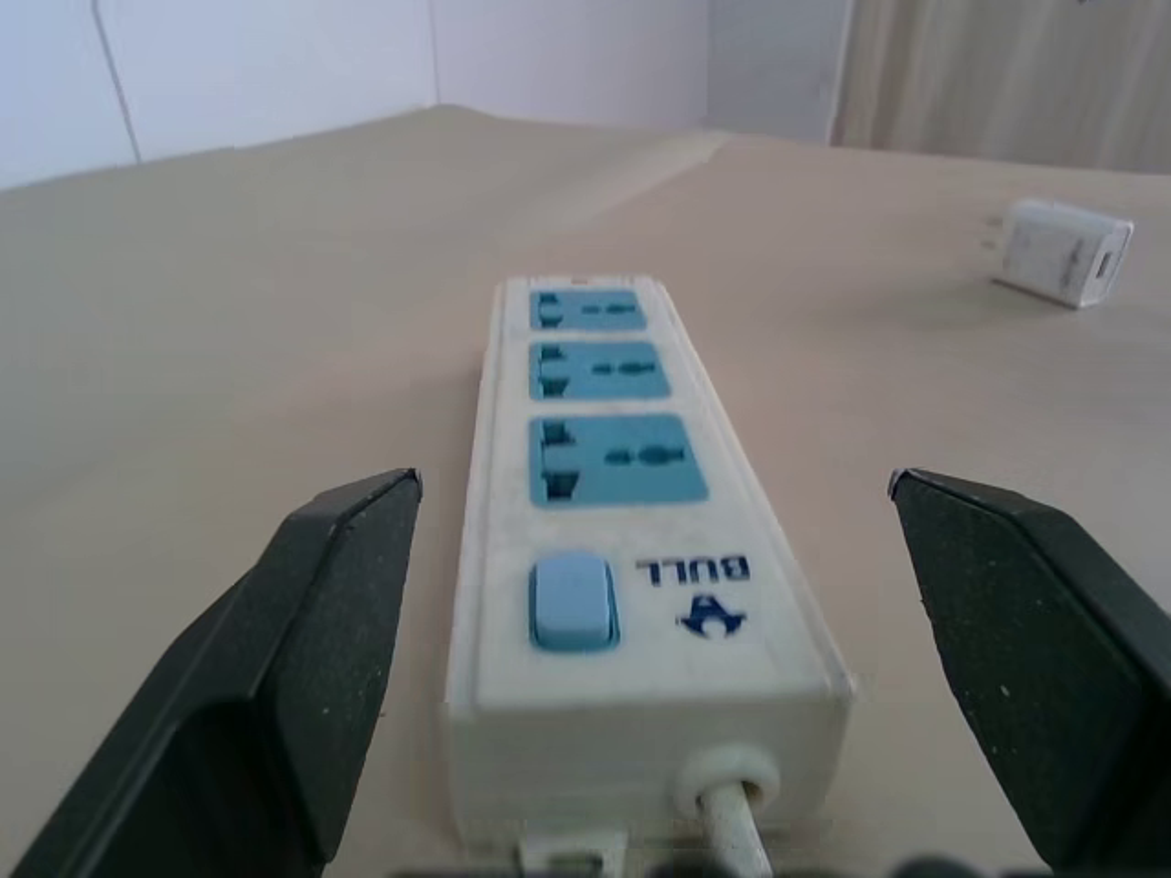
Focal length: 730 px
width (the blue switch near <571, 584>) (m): 0.012
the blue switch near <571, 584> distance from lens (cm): 11.2
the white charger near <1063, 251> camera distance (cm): 32.4
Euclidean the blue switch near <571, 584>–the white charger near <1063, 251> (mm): 323
